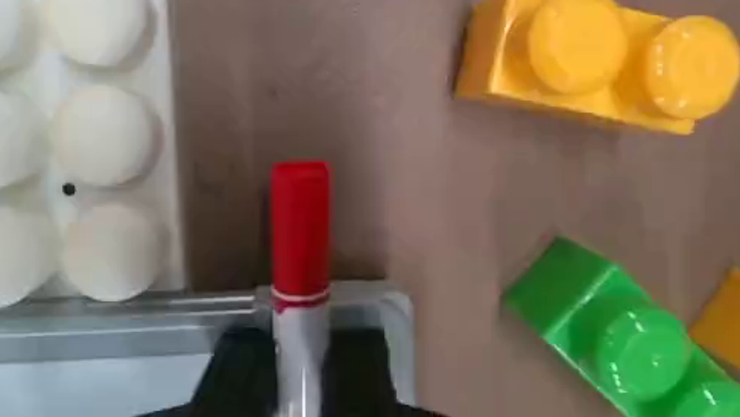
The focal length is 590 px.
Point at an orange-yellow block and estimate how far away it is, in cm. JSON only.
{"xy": [564, 50], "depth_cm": 14.4}
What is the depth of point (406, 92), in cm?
19.6
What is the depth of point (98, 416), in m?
0.172
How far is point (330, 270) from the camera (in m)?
0.201
